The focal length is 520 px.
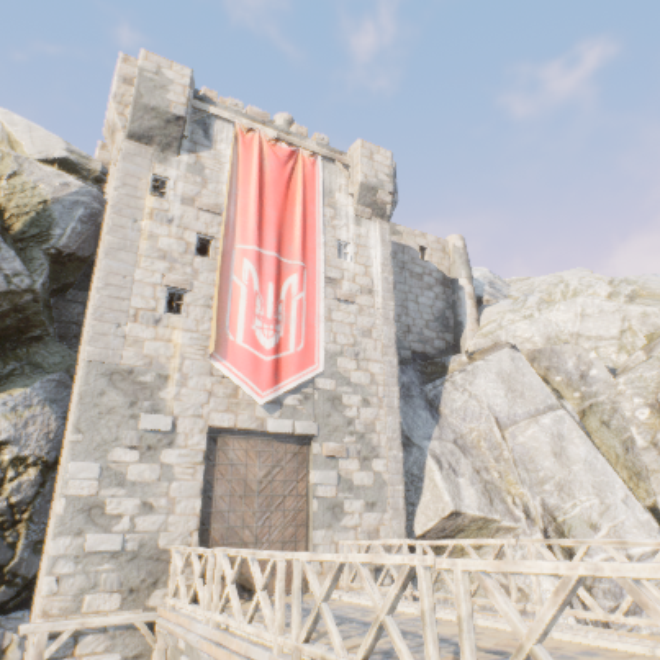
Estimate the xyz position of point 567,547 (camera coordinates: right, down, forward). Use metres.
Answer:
(7.33, 6.67, 15.83)

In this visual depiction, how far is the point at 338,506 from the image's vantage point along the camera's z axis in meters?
14.6

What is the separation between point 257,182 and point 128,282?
16.8 feet

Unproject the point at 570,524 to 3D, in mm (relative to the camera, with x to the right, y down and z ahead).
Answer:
(7643, 6137, 16268)

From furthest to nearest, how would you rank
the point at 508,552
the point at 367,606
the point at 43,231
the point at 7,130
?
1. the point at 7,130
2. the point at 43,231
3. the point at 367,606
4. the point at 508,552

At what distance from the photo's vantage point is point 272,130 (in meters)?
17.5

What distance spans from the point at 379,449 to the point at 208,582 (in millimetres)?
7389

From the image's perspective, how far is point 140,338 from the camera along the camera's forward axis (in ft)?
44.0

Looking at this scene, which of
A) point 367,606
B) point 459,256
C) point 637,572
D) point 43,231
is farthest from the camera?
point 459,256

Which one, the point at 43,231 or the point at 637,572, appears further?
the point at 43,231

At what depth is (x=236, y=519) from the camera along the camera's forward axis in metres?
13.4

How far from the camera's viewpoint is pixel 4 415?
1274cm

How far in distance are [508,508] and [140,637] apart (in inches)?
431

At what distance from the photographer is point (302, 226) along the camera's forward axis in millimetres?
16726

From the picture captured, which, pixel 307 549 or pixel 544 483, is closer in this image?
pixel 307 549

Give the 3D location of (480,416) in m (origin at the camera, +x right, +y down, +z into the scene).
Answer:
(5.60, 3.17, 19.08)

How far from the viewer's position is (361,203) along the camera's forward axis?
60.2 ft

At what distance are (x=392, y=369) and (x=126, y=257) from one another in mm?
8471

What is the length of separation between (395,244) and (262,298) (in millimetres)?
9693

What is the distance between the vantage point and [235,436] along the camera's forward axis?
14012 mm

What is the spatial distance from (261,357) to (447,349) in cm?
1061

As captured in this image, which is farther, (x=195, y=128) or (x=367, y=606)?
(x=195, y=128)

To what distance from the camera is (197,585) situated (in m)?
9.79
